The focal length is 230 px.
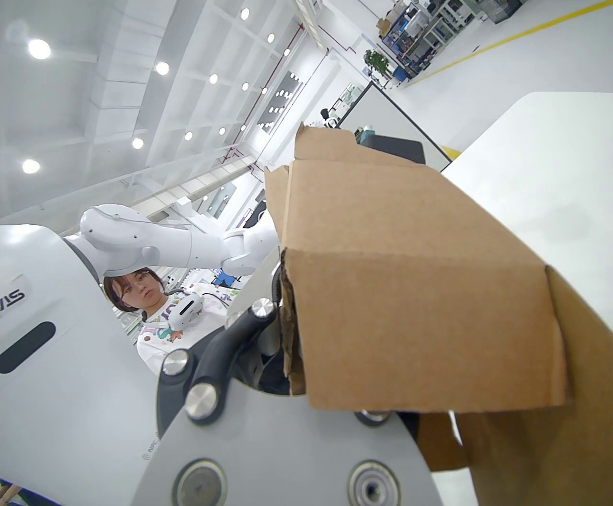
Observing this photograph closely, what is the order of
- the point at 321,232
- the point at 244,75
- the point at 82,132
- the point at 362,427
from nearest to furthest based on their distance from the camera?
1. the point at 362,427
2. the point at 321,232
3. the point at 82,132
4. the point at 244,75

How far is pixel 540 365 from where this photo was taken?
54 mm

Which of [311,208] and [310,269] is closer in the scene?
[310,269]

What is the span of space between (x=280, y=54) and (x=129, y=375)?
6594 mm

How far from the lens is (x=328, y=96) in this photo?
4759 mm

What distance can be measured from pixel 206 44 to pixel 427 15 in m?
3.695

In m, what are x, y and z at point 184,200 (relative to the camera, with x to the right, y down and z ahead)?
(-2.459, -0.825, 4.580)

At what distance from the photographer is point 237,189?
5271mm

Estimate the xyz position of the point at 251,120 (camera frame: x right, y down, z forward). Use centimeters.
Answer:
(-134.4, -302.9, 565.4)

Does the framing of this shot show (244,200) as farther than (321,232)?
Yes

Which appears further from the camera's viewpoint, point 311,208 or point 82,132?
point 82,132

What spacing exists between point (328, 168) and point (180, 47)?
5.128 meters

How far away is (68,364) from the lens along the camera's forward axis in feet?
0.847

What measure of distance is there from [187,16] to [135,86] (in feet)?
4.612

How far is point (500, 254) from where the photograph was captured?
0.222 ft

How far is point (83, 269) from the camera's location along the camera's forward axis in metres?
0.318

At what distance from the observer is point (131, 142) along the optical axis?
162.57 inches

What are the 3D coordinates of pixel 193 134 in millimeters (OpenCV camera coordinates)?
(-2517, -2383, 5033)

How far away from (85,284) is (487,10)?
9.877 feet

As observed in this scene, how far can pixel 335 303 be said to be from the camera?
5.9 centimetres

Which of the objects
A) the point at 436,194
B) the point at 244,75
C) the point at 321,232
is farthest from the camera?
the point at 244,75

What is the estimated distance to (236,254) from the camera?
0.539 m

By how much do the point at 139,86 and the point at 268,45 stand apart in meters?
2.875
